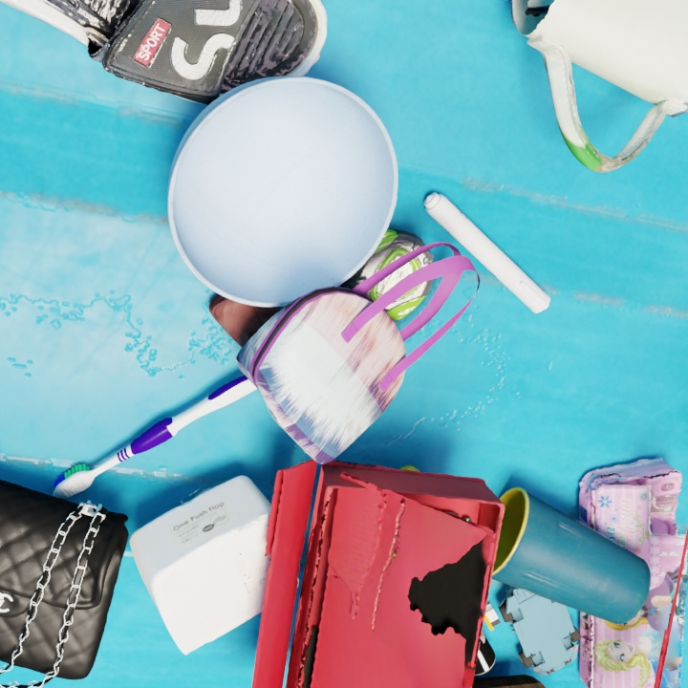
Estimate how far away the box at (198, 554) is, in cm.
67.1
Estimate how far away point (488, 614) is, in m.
0.722
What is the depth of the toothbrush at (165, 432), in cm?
64.6
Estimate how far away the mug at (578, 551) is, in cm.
71.6
